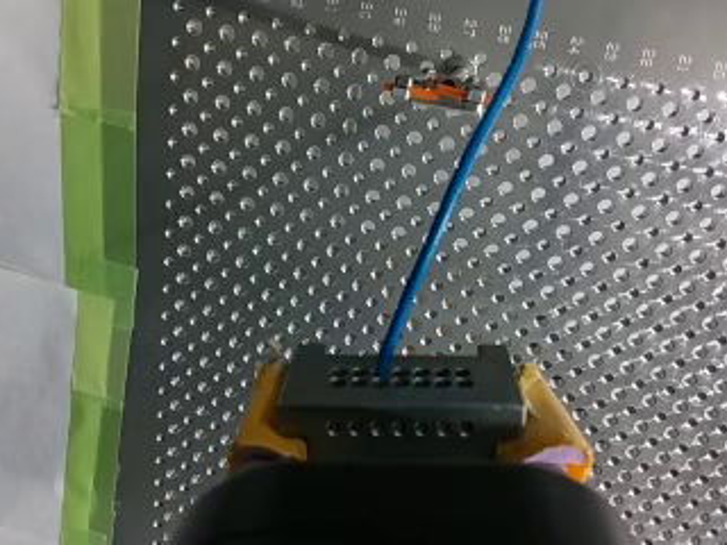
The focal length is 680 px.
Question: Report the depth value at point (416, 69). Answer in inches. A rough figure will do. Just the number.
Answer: 16

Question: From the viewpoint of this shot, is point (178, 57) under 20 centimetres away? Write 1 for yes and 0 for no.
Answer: 0

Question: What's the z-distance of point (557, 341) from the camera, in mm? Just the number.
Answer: 439

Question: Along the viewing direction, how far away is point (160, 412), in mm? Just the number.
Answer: 508

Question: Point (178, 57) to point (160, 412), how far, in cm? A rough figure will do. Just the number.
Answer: 25

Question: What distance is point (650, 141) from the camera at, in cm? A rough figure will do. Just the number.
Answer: 39

